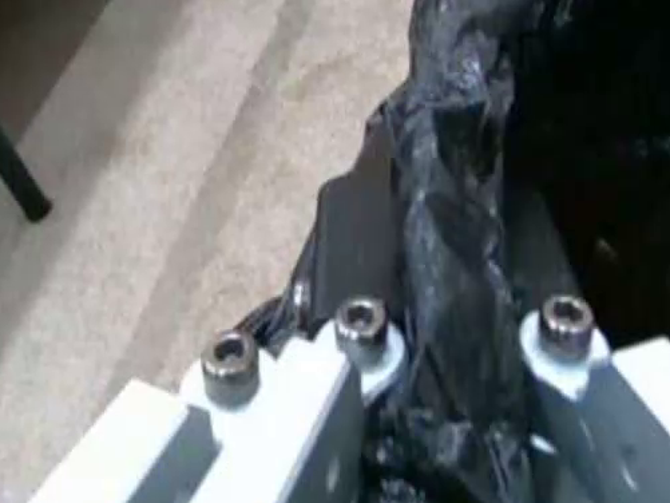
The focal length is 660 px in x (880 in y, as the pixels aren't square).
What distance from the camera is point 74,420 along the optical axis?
1.821 feet

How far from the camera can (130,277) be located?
24.51 inches

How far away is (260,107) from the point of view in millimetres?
696

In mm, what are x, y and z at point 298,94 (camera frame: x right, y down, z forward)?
(-38, -127, 690)

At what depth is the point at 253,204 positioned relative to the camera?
62.3cm

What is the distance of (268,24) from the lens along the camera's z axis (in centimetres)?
77.6

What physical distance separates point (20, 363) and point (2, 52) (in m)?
0.482

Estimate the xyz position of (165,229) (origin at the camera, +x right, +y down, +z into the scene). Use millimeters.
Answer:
(-164, -17, 643)

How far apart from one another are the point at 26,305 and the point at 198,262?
182mm

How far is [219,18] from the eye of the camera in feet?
2.676

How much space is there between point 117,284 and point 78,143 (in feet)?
0.679

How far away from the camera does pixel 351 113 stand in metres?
0.651

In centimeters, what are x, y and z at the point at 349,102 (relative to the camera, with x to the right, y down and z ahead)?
(1.6, -11.5, 65.8)

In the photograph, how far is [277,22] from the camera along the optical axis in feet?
2.539

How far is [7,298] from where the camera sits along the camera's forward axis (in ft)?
2.166

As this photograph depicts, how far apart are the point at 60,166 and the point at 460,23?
721 millimetres
